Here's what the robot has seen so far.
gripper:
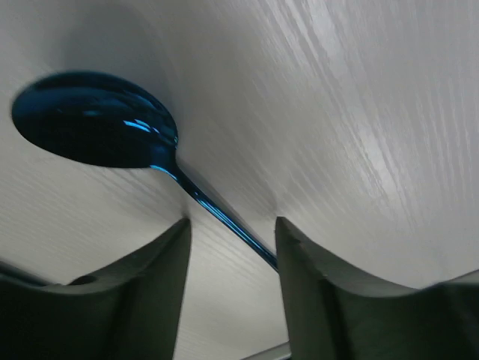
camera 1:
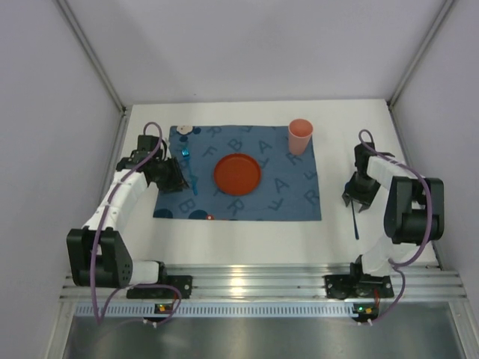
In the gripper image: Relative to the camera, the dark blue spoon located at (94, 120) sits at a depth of 10 centimetres.
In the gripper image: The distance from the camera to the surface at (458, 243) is 20 centimetres.
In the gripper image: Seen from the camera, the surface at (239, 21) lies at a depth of 9 centimetres.
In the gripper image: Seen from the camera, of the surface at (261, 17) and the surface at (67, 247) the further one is the surface at (67, 247).
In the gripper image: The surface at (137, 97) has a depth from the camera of 10 centimetres.
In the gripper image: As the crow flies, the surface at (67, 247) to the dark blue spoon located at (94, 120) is 8 centimetres.
